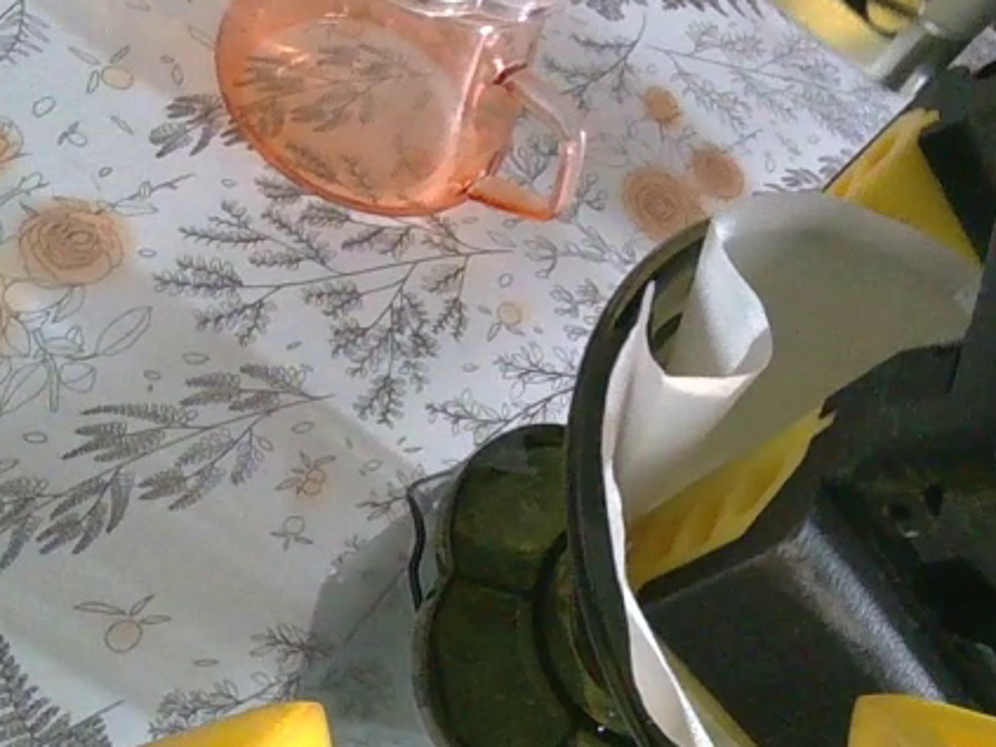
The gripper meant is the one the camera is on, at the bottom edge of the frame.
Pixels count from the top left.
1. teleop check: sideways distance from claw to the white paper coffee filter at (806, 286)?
right: 3.6 cm
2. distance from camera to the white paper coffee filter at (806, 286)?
15.2 cm
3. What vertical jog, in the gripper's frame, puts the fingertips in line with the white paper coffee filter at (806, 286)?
up: 2.3 cm
